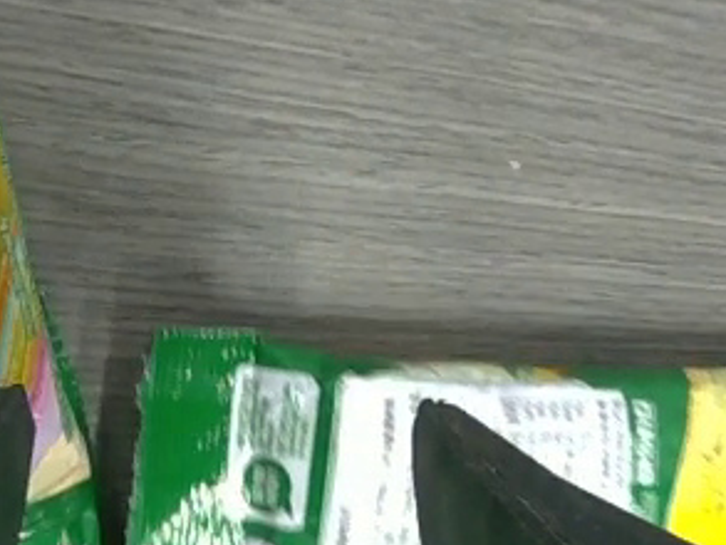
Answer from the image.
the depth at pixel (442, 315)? Close to 20.5 cm.
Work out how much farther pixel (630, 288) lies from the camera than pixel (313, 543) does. Roughly 5.7 cm farther from the camera.
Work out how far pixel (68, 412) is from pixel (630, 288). About 13.1 cm.
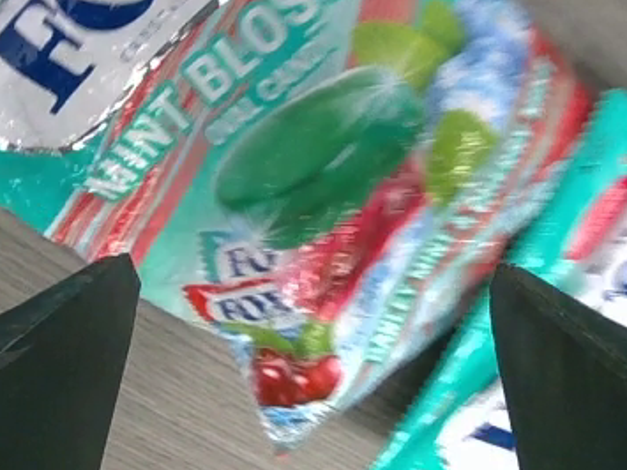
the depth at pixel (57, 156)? Close to 15.4 cm.
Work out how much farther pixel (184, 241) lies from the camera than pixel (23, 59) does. Roughly 2.7 cm farther from the camera.
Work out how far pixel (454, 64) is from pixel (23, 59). About 9.5 cm.
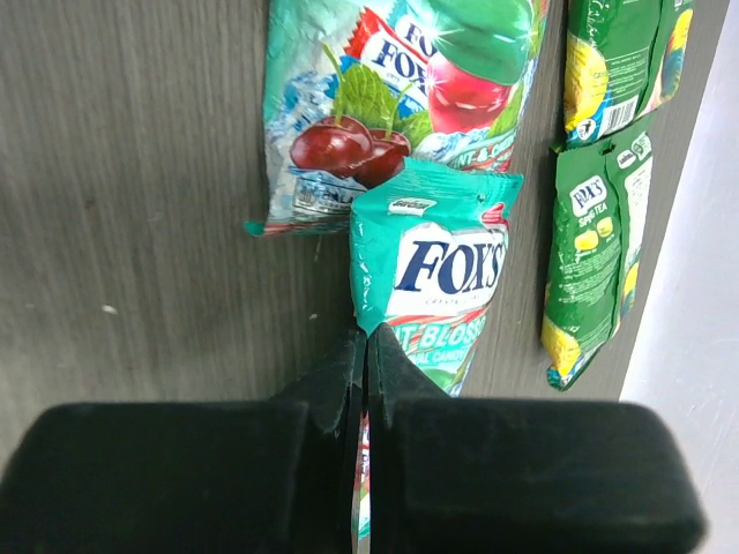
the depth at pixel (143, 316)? Close to 13.6 cm.
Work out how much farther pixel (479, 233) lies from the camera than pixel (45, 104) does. Roughly 5.9 cm farther from the camera.
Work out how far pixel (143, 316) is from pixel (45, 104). About 6.1 cm.
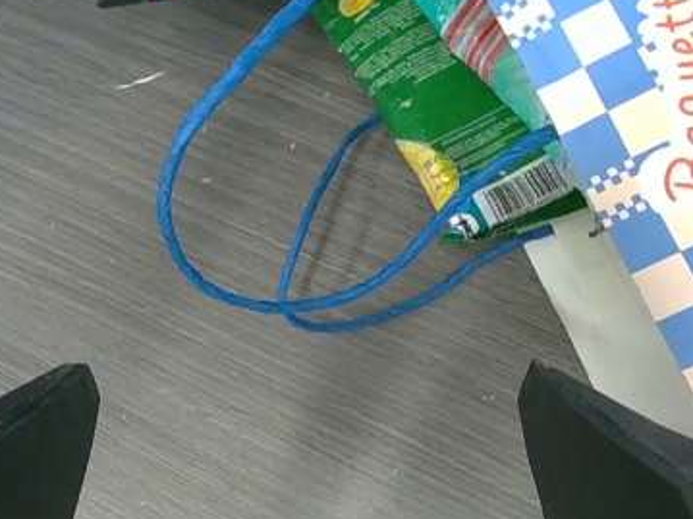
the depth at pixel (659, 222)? Close to 17.3 cm.
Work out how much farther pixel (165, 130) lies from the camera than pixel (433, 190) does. Roughly 5.9 cm farther from the camera.
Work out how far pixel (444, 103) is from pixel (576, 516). About 20.4 cm.
